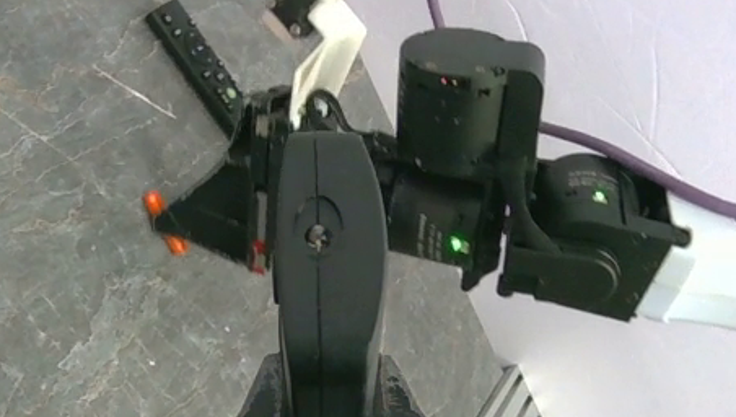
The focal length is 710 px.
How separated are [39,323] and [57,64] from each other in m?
0.169

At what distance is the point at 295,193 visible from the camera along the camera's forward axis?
0.096 metres

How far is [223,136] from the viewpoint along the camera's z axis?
21.54 inches

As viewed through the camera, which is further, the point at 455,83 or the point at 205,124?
the point at 205,124

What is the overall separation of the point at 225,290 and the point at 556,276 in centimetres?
23.5

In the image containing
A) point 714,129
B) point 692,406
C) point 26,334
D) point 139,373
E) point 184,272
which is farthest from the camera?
point 692,406

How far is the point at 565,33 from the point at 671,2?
0.333 feet

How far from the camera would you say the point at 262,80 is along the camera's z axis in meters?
0.625

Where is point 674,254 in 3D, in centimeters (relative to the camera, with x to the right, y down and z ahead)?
(14.7, 2.3, 34.1)

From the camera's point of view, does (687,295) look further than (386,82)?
No

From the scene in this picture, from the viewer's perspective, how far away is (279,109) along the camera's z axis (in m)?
0.386

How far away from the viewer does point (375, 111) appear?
31.05 inches

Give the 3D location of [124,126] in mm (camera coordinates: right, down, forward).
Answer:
(-160, -53, 464)

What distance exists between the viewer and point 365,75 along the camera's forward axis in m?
0.805

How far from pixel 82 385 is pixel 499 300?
566 mm

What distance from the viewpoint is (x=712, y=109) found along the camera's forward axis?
0.714 metres

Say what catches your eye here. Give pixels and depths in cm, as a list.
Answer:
- remote (331,246): 9.6 cm

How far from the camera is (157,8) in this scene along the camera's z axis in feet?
1.719
